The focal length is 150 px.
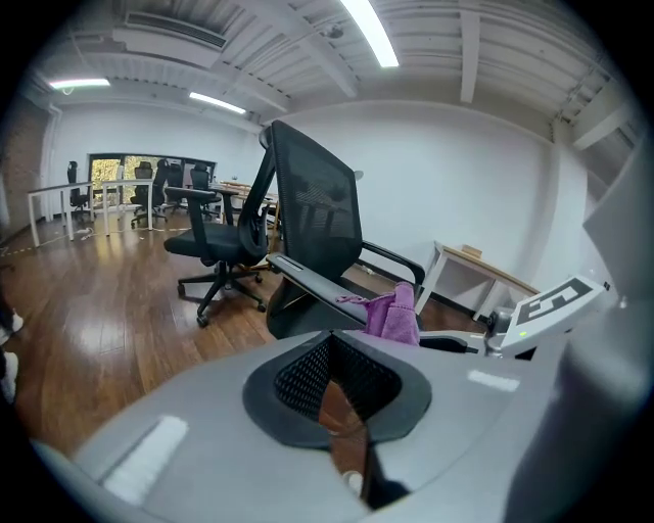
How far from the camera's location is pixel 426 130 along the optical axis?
1.50m

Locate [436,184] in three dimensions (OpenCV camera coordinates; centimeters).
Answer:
(139.8, -93.7, 162.1)

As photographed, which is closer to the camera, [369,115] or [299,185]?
[299,185]

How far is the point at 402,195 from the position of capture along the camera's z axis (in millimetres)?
1903

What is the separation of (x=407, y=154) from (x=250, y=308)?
251.3cm

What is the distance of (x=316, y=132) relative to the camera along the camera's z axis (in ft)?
8.05

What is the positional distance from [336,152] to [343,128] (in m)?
0.46

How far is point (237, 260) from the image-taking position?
786 mm

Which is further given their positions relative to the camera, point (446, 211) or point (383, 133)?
point (383, 133)

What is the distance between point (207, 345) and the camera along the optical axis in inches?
24.59

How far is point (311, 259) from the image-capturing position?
0.42 meters

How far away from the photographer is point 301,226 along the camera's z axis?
1.212 ft

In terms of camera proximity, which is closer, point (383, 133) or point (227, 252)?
point (227, 252)

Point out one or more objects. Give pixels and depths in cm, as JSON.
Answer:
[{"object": "armrest", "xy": [313, 282], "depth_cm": 26.2}, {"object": "cloth", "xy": [398, 313], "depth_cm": 13.2}]

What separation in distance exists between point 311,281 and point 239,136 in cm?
528.6

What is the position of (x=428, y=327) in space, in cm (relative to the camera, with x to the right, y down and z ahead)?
(96.5, 66.6, 124.3)

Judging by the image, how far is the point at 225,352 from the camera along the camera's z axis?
63.3cm

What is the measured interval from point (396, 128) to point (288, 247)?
8.352 ft
